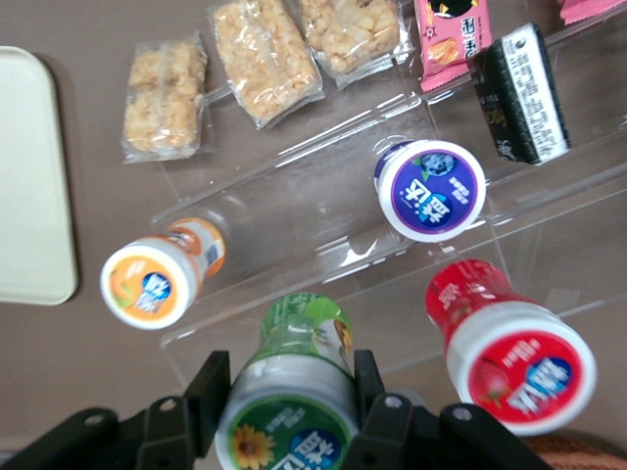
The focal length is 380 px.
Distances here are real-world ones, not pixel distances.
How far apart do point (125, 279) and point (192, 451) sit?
0.155m

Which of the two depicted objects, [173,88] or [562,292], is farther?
[562,292]

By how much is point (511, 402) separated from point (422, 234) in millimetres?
90

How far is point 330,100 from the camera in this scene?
35.2 centimetres

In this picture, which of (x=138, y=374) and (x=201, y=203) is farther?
(x=138, y=374)

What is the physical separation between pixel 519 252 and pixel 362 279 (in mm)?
157

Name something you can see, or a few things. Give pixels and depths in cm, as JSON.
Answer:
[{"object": "green gum", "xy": [292, 392], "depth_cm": 13.1}]

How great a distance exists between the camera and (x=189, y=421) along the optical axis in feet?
0.346

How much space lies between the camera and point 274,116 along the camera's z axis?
31.8 centimetres

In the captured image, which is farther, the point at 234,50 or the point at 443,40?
the point at 234,50

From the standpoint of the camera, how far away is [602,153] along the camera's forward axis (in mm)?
342

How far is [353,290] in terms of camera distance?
1.300ft

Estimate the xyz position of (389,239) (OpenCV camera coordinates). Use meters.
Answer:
(0.072, 0.004, 0.380)

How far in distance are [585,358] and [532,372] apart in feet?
0.069

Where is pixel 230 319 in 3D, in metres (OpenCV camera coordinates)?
(-0.097, 0.093, 0.419)

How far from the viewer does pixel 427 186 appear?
0.199 meters

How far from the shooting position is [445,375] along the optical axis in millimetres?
410

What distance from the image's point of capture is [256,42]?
12.49 inches
